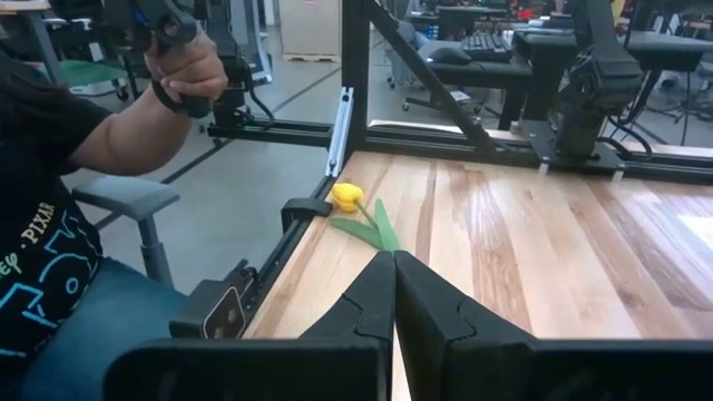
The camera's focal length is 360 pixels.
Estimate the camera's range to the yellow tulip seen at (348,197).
The camera is 44.2 centimeters from the yellow tulip seen at (348,197).

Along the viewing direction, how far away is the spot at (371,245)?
It's 39.8 centimeters away.

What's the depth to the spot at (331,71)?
The spot at (331,71) sits about 491.4 centimeters away.

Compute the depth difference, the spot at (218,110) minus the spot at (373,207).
by 18.2 centimeters

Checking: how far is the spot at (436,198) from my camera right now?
Its depth is about 48.9 centimeters.

